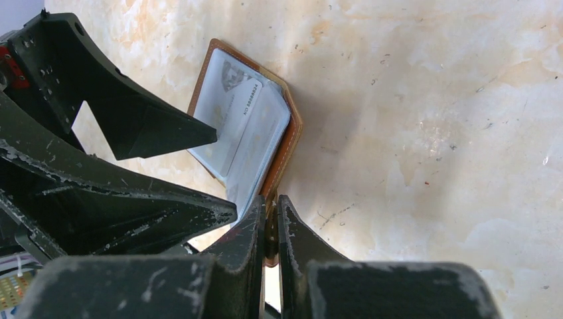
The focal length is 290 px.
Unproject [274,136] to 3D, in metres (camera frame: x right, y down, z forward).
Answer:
(-0.005, -0.016, 0.181)

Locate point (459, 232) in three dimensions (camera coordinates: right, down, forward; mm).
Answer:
(90, 36, 145)

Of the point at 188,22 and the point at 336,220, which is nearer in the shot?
the point at 336,220

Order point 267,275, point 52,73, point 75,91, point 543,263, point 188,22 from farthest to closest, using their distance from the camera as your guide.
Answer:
point 188,22
point 267,275
point 75,91
point 52,73
point 543,263

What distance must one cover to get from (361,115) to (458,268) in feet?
0.48

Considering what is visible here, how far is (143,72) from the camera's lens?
1.052 feet

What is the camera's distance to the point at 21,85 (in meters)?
0.14

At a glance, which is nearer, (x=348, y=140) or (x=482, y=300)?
(x=482, y=300)

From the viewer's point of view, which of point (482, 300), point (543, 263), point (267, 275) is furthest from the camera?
point (267, 275)

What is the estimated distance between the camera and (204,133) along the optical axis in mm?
223

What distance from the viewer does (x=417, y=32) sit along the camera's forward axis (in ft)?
0.48

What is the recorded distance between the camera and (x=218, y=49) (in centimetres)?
22.8

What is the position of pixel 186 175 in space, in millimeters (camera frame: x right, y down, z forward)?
(-96, 14, 288)

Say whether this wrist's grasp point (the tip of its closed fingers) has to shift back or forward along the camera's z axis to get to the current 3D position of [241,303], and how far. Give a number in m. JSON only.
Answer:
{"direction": "back", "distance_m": 0.097}

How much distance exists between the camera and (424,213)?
0.505 ft

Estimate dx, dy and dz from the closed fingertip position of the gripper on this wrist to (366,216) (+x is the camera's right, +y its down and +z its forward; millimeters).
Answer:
(55, 13, 26)

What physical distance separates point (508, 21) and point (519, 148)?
0.184 ft

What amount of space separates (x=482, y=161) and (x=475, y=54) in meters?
0.05

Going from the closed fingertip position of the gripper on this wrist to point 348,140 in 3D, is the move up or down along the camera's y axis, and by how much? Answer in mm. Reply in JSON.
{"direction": "up", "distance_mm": 33}

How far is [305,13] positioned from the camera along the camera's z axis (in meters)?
0.19

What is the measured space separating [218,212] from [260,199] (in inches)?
1.44

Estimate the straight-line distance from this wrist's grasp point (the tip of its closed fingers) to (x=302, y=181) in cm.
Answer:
5.6

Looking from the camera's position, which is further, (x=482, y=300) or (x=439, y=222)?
(x=439, y=222)

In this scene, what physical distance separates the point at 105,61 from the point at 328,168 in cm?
15.8

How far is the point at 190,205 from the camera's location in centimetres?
14.8

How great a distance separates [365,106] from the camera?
0.17 metres

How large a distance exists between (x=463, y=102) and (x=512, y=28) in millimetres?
35
